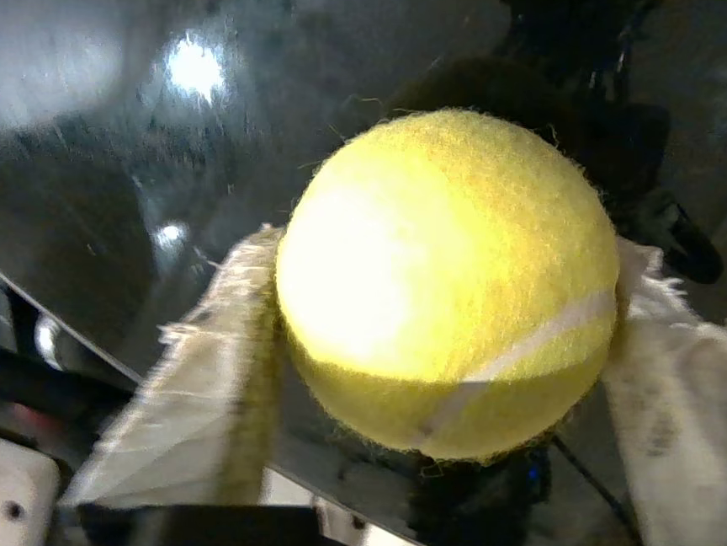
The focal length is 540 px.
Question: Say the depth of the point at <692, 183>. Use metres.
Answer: 0.117 metres

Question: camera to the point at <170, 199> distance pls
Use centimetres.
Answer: 15.8 centimetres

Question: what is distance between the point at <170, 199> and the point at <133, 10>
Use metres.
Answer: 0.049 metres

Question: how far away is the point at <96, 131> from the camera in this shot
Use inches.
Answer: 6.1 inches

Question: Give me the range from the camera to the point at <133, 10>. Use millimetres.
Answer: 134 millimetres

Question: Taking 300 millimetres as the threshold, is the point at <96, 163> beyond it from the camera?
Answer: no

